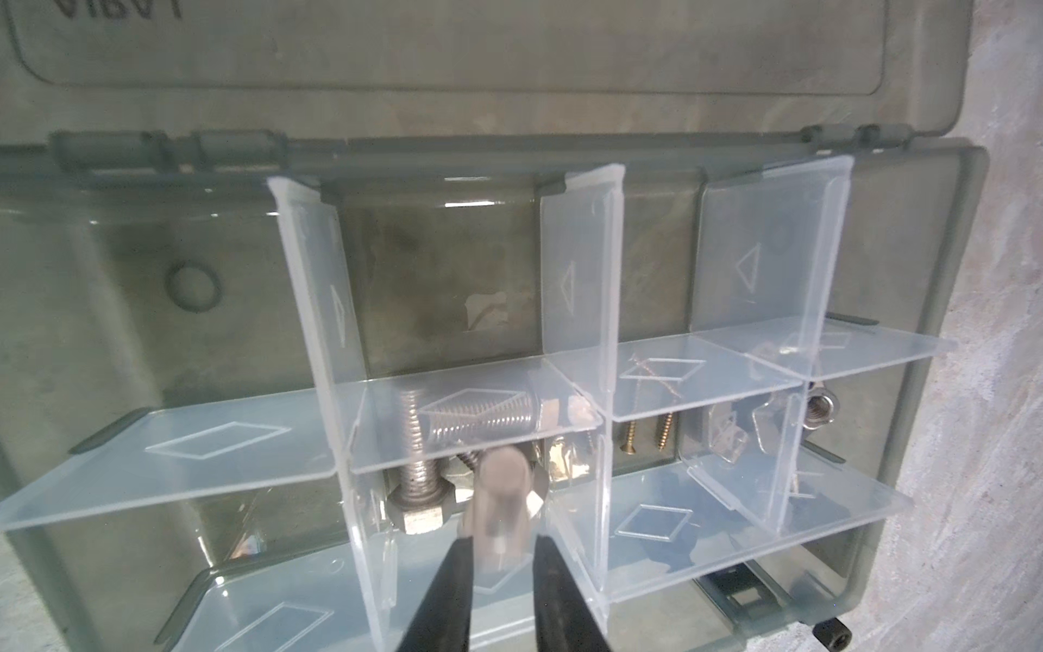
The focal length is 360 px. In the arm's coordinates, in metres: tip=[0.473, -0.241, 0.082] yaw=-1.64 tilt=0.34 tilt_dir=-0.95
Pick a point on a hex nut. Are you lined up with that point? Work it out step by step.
Hex nut: at (418, 519)
Going straight down, the gripper lands at: (458, 433)
Error right in the image ≈ -0.019 m
Error up in the image ≈ -0.018 m
Image right, in the arm's axes = (cos(yaw), sin(yaw)) = (cos(-1.64), sin(-1.64)) = (-0.069, -0.998)
Image up, in the arm's axes = (-sin(yaw), cos(yaw)) = (0.998, -0.069)
Move = error right · image right + error up · image up = -0.019 · (-0.069, -0.998) + (-0.018) · (0.998, -0.069) = (-0.017, 0.020) m
Target = tip + move = (0.473, -0.241) + (-0.017, 0.020) = (0.456, -0.221) m
Distance to move = √((-0.017)² + 0.020²) = 0.026 m
Lined up (within 0.02 m)? 0.026 ≥ 0.02, so no
